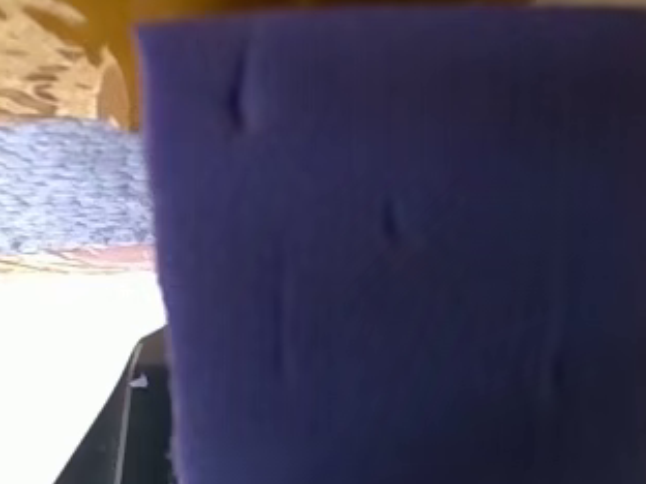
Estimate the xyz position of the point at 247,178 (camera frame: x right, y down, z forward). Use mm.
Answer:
(-4, -4, 47)

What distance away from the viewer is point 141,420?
2.89 inches

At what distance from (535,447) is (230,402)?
19 mm

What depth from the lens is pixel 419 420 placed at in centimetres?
5.1

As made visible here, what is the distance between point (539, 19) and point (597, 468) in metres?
0.03

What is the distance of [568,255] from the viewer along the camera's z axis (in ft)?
0.16

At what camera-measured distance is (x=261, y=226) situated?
4.8cm

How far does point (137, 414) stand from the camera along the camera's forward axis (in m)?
0.07

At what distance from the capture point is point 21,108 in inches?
3.18

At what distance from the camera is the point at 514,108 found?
0.05 meters

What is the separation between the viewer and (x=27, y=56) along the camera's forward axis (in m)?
0.07

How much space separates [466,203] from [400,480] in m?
0.02

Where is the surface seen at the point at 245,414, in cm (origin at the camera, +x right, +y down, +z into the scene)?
(-0.5, 1.1, 5.0)

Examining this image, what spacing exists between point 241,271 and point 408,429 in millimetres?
14

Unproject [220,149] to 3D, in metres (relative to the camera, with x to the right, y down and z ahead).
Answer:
(-0.006, -0.005, 0.047)

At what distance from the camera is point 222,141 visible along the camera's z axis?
0.05 meters
